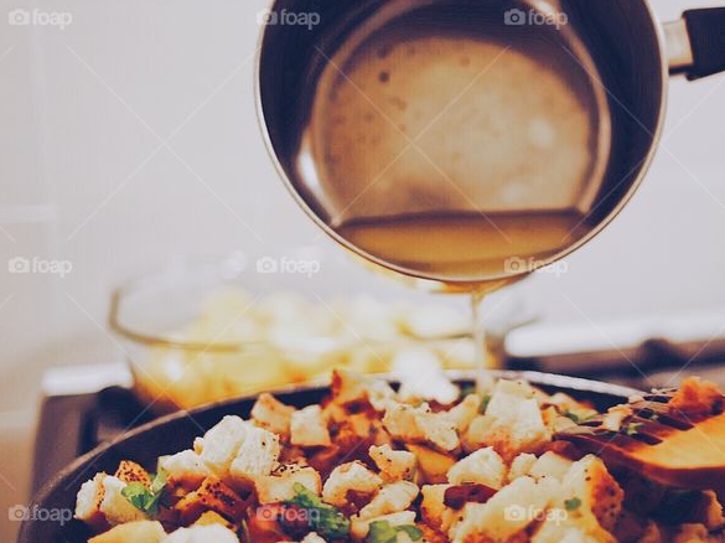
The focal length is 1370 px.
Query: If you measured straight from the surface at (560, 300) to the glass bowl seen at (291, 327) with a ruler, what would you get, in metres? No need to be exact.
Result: 0.25 m
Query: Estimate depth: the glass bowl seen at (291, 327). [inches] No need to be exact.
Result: 32 in
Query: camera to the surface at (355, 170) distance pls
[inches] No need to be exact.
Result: 27 in
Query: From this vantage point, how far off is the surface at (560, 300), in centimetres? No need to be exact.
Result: 100 cm
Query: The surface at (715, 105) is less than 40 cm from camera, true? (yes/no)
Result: no
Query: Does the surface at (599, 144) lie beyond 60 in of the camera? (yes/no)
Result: no
